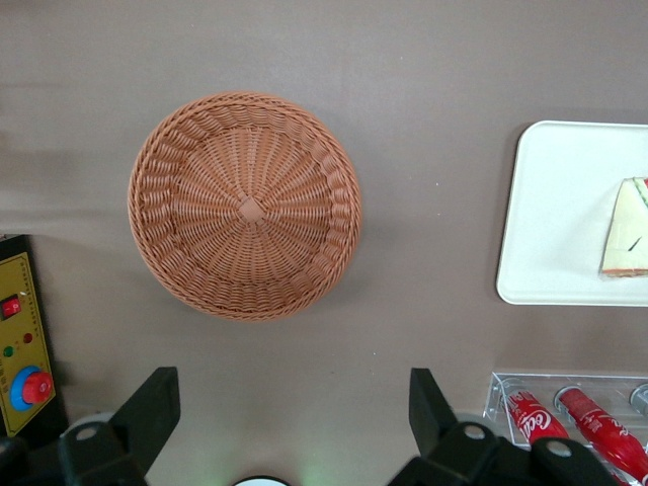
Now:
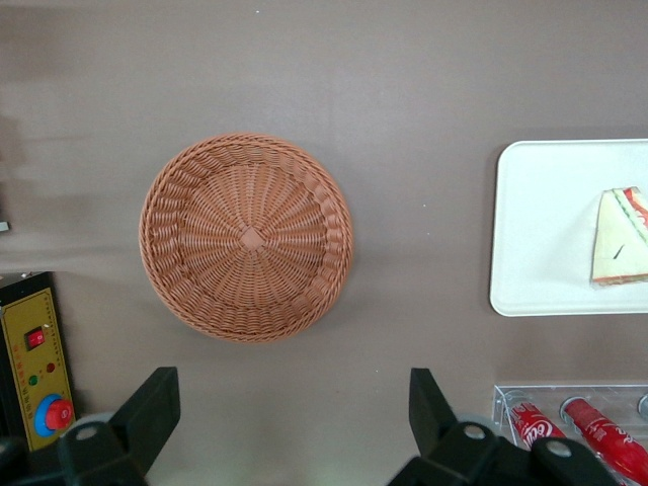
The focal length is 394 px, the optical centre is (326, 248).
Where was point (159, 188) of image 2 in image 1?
[151, 149]
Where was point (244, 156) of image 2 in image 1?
[247, 118]
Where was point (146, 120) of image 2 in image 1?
[137, 71]
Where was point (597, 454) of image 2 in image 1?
[590, 443]
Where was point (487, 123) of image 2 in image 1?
[511, 98]
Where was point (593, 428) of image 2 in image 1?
[589, 419]
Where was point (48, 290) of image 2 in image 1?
[24, 254]
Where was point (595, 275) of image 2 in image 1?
[605, 267]
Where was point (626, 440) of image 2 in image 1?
[622, 433]
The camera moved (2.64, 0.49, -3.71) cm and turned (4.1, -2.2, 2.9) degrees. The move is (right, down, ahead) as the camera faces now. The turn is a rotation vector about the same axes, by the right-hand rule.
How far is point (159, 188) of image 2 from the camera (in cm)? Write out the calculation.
Match in image 1: (151, 149)
Lens distortion: small
Corrected for the turn = (151, 149) rotated by (-4.1, 2.2, -2.9) degrees = (167, 188)
Disparity in x = 167 - 159 = 8 px, too small to triangulate
Estimated depth ≈ 52.5 cm
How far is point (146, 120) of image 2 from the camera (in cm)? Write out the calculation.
Match in image 1: (137, 71)
Lens distortion: small
Corrected for the turn = (137, 71) rotated by (-4.1, 2.2, -2.9) degrees = (153, 115)
Disparity in x = 153 - 146 = 7 px, too small to triangulate
Estimated depth ≈ 56.0 cm
